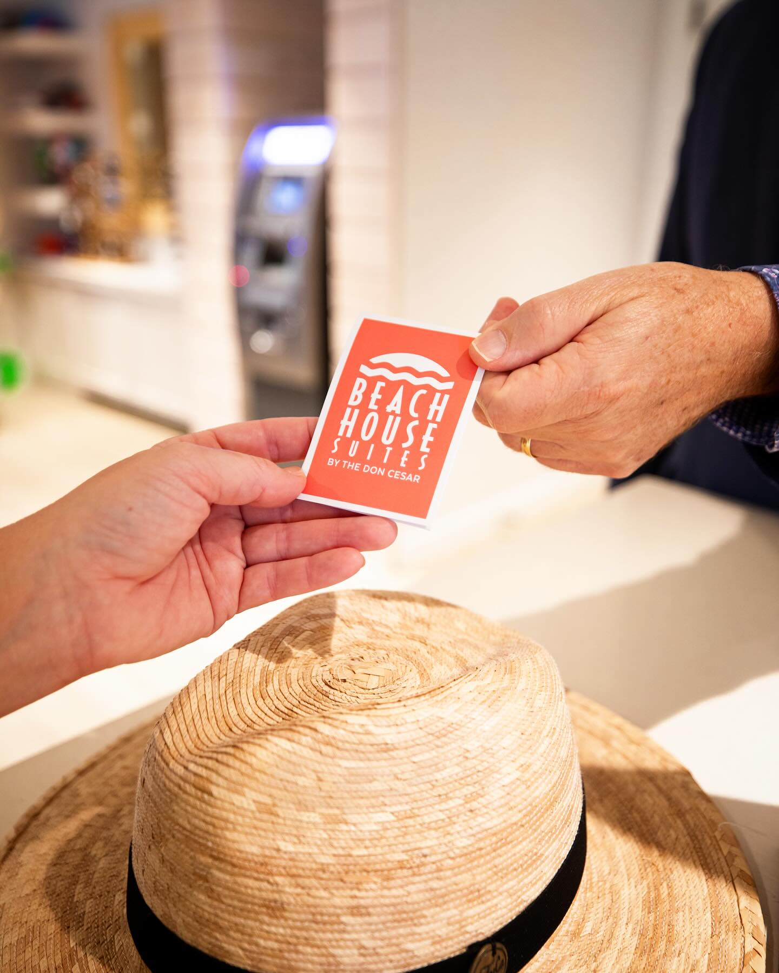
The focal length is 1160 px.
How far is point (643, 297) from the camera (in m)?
2.414
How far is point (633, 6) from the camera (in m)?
4.799
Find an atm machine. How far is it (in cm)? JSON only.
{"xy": [283, 268], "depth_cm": 494.2}
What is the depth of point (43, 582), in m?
2.237
